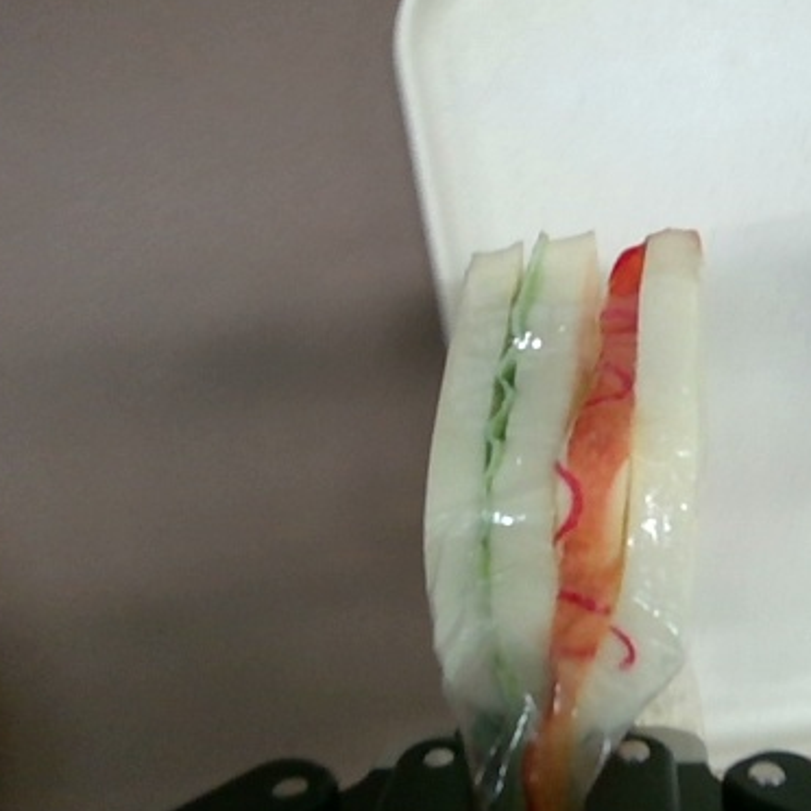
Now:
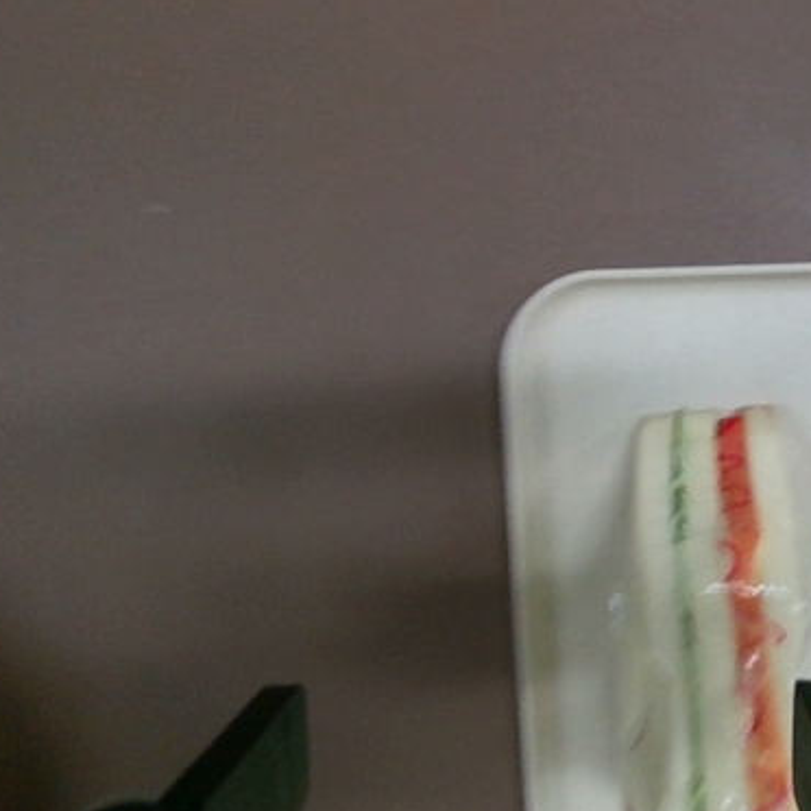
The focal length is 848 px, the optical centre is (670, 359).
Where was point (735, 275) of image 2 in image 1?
out of view
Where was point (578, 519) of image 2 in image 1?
hidden
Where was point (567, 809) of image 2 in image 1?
hidden
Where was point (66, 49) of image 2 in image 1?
out of view
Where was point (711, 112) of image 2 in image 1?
out of view
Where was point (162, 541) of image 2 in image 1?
[25, 333]
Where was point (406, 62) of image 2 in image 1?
out of view
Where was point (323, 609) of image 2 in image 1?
[232, 396]
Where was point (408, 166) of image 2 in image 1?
out of view
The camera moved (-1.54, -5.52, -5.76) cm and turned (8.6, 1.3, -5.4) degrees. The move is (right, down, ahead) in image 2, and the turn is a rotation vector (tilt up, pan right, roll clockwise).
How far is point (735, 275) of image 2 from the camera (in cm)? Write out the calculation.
Same point in image 1: out of view, so can't triangulate
Depth by eye ≈ 30.7 cm
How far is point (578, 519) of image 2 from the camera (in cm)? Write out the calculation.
Same point in image 1: hidden, so can't triangulate
Depth by eye ≈ 30.8 cm
